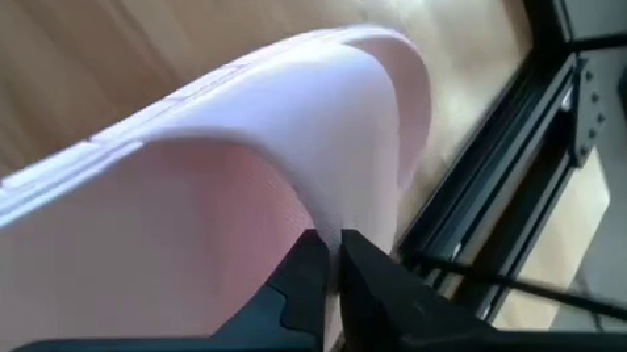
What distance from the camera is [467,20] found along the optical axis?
0.28 metres

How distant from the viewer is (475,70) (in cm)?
28.5

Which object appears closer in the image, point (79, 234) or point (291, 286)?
point (291, 286)

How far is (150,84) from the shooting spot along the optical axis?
0.505 ft

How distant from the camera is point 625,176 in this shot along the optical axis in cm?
289.4

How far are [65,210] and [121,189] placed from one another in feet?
0.06

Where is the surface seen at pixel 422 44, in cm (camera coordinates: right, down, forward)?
(6.3, -7.6, 25.1)

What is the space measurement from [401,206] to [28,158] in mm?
181

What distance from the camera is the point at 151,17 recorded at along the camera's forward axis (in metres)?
0.15

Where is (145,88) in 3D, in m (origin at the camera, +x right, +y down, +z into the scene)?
(-0.061, -0.032, 0.153)

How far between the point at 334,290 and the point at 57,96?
11.0cm

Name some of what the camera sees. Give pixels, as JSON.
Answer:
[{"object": "pink slide", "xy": [195, 188]}]

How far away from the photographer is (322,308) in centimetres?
6.8

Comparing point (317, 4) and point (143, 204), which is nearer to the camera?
point (143, 204)

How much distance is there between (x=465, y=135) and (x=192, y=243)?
19.8 centimetres

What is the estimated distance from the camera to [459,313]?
0.221ft

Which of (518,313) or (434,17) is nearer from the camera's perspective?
(434,17)

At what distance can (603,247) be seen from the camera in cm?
272.3
